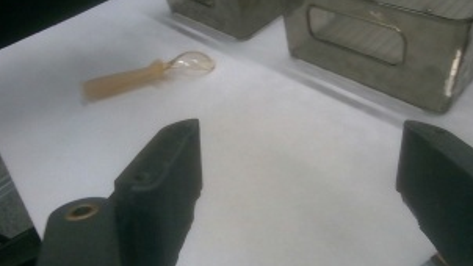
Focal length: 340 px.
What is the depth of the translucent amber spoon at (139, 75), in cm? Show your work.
True size ≈ 12.5 cm
Endpoints: (83, 90), (211, 58)
Size in the image = √((211 − 83)² + (90 − 58)²) = 132 px
Distance = focal length × true size / size in the image = 340 × 12.5 / 132 = 32.2 cm
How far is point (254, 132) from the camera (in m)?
0.26
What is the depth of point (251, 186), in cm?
22.8
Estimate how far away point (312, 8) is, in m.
0.26
